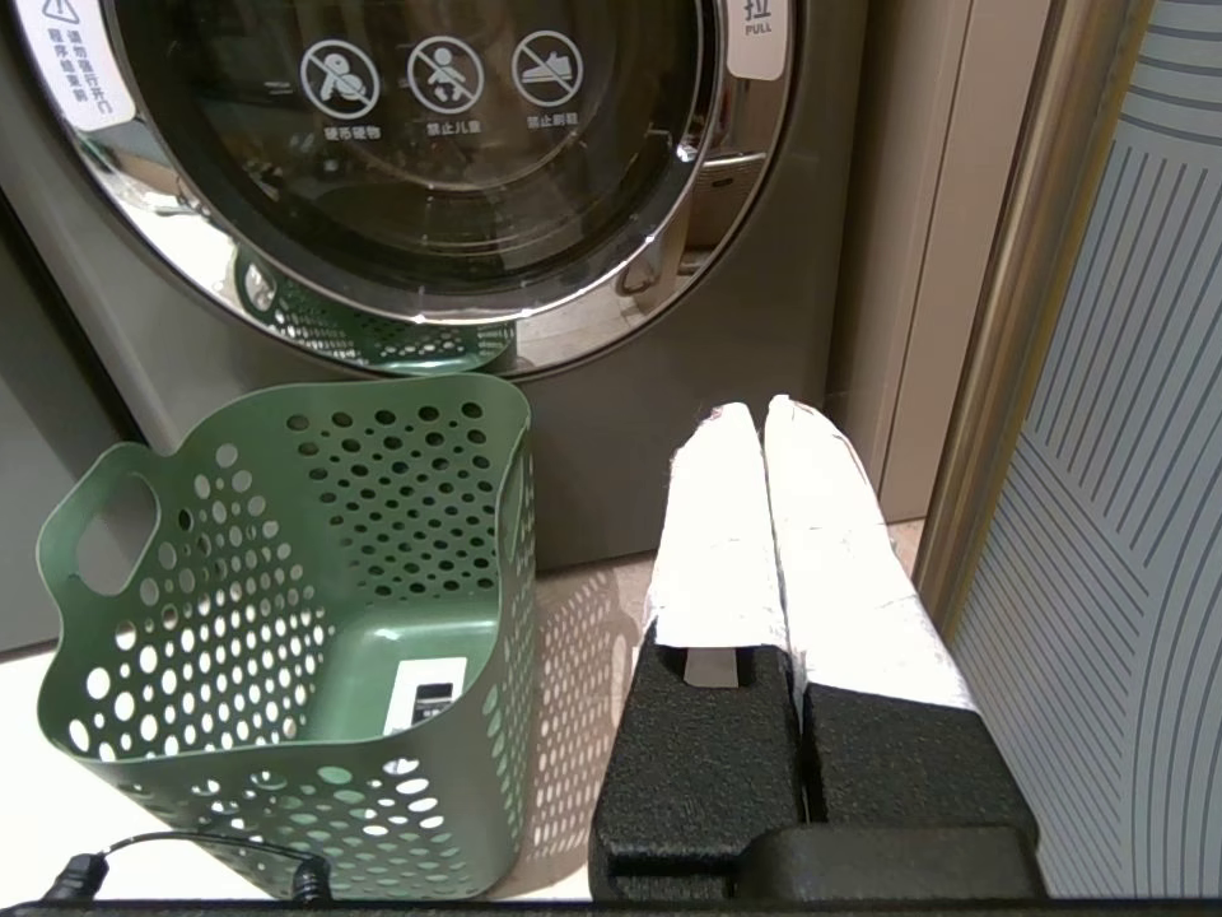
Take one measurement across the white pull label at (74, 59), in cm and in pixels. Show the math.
True span: about 5.0 cm
Opposite edges: (39, 72), (110, 47)
Apparent span = sqrt((110 - 39)^2 + (72 - 47)^2) = 75 px
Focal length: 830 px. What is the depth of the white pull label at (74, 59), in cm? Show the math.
Depth = focal length * true span / apparent span = 830 * 5.0 / 75 = 55.3 cm
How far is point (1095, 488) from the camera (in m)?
0.37
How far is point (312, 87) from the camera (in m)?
0.58
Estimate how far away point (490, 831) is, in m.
0.61
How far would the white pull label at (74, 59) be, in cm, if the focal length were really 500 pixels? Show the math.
Depth = focal length * true span / apparent span = 500 * 5.0 / 75 = 33.3 cm
